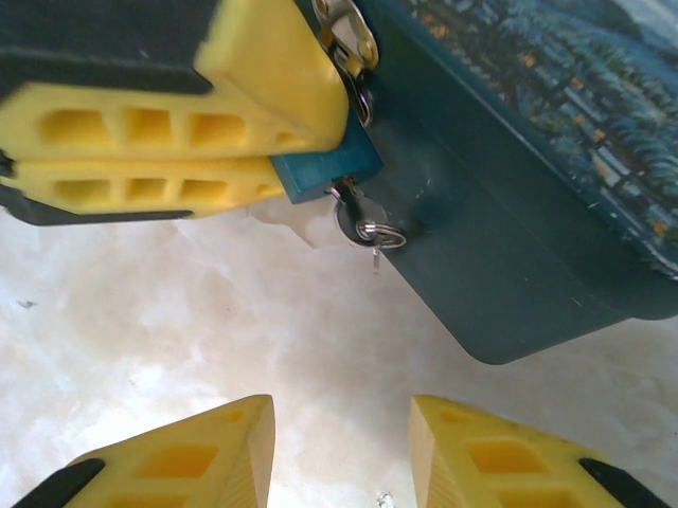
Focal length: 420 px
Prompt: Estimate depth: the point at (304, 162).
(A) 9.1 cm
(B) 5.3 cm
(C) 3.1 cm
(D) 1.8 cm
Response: (A) 9.1 cm

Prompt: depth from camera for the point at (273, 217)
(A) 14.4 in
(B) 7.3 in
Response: (B) 7.3 in

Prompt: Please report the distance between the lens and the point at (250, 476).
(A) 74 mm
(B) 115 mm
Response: (A) 74 mm

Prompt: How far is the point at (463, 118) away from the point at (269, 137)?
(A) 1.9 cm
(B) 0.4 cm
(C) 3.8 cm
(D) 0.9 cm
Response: (C) 3.8 cm

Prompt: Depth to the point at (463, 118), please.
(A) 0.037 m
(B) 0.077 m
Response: (B) 0.077 m

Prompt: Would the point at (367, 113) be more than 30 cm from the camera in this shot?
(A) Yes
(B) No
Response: (B) No

